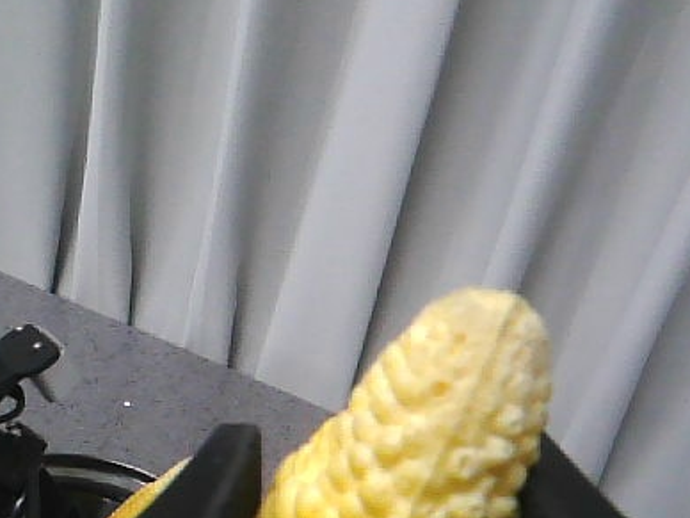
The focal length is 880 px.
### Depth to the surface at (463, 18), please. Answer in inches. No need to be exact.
27 in

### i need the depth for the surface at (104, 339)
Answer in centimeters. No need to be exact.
92 cm

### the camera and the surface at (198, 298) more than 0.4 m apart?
Yes

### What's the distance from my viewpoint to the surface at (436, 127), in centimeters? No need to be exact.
74 cm

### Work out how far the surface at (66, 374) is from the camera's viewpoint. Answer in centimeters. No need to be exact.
86 cm

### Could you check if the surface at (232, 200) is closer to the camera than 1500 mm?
Yes

